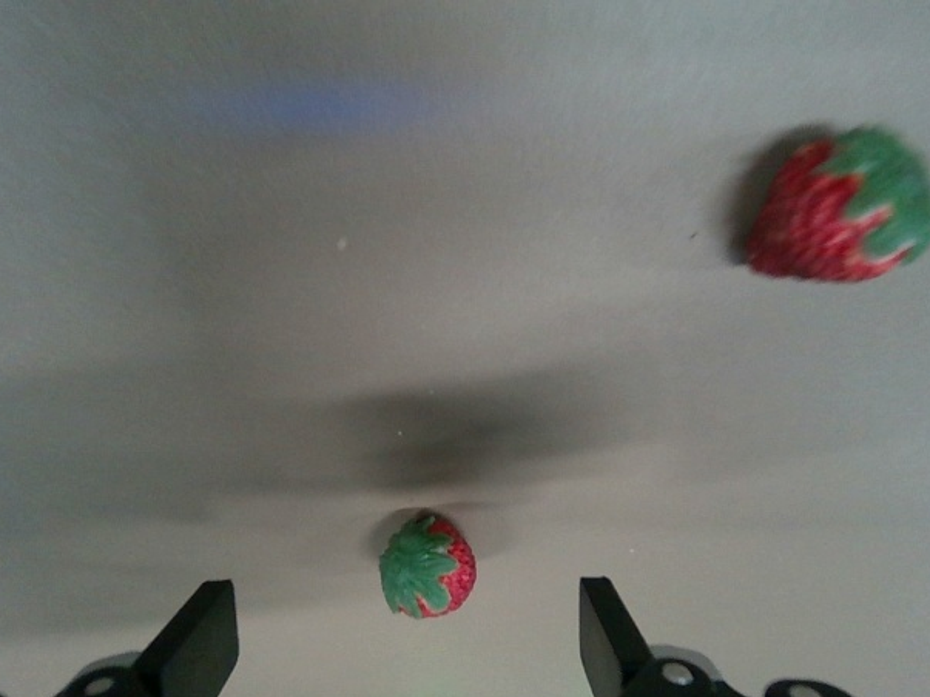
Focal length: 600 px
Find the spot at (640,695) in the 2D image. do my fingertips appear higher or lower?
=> Higher.
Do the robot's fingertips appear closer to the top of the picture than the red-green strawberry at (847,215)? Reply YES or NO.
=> NO.
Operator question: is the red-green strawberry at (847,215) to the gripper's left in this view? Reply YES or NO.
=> NO.
